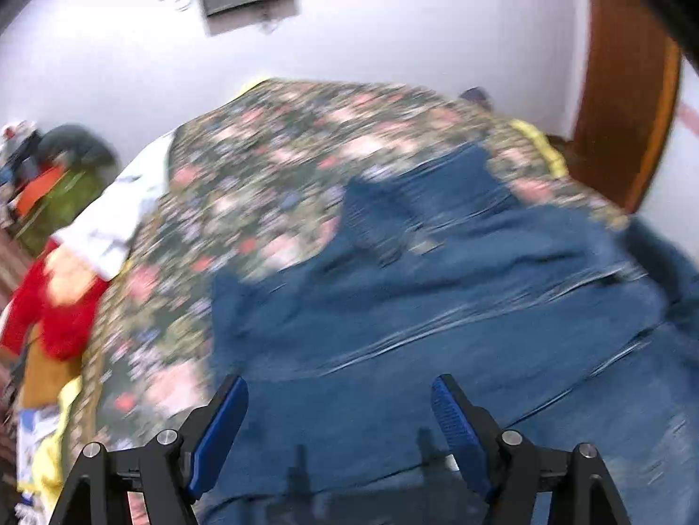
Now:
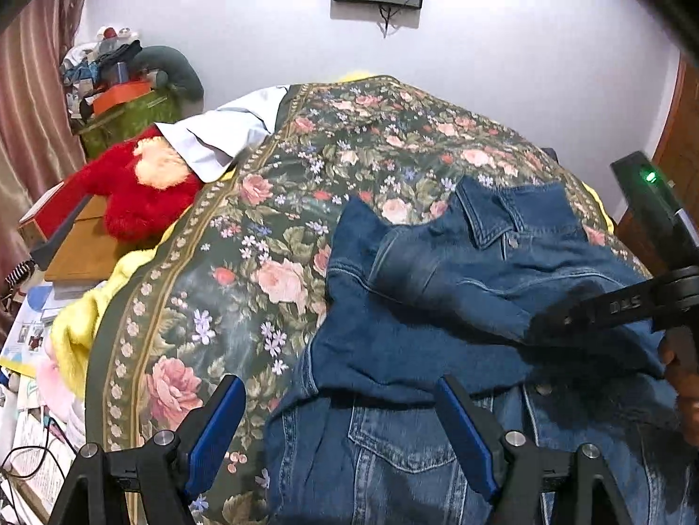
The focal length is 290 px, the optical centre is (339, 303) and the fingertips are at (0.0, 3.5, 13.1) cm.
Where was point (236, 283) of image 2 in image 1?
[137, 407]
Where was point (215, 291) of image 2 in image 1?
[124, 419]
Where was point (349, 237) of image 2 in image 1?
[220, 322]
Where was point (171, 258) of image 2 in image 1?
[86, 393]
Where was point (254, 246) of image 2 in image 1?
[144, 360]
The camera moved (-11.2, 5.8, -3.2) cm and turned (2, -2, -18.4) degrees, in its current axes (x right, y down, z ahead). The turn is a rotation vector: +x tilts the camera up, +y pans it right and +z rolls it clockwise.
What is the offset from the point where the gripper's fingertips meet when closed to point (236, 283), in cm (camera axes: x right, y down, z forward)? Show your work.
Same point in image 1: (137, 407)
Lens distortion: too large to triangulate
Depth by eye ~ 24.6 cm
Right of the camera ~ -9.2 cm
Down from the camera ~ -1.7 cm
Offset = (right, down, depth) - fingertips = (-9.2, -1.7, 24.6) - (0.0, 3.5, 13.1) = (-9.2, -5.2, 11.5) cm
Would closing now pinch that exact spot? no
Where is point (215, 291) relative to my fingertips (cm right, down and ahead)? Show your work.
Same point in image 1: (124, 419)
Lens distortion: too large to triangulate
Depth by eye ~ 23.5 cm
Right of the camera ~ -10.7 cm
Down from the camera ~ -1.0 cm
Offset = (right, down, depth) - fingertips = (-10.7, -1.0, 23.5) - (0.0, 3.5, 13.1) = (-10.7, -4.5, 10.4) cm
Would closing now pinch that exact spot? no
